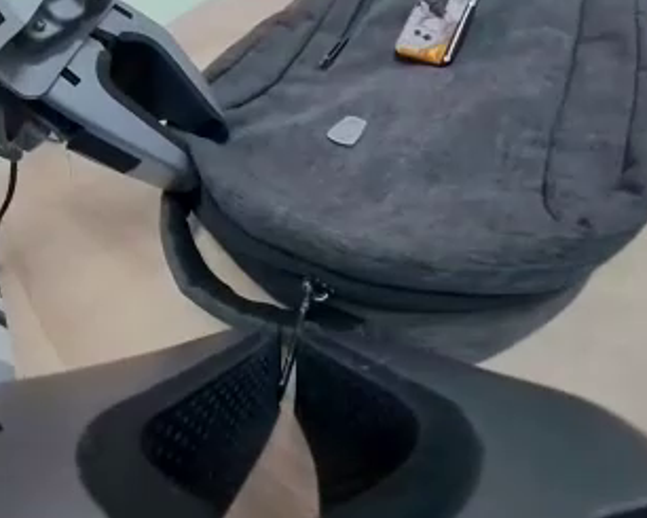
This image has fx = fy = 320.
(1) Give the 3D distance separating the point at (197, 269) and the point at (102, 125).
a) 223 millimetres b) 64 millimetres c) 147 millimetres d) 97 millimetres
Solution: d)
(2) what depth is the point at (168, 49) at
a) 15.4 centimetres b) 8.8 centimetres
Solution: a)
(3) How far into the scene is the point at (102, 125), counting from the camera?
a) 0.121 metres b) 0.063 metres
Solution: a)
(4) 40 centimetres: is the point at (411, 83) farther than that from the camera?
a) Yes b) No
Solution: b)
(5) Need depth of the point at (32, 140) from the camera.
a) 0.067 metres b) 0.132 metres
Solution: b)
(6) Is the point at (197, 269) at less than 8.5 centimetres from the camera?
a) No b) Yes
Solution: a)
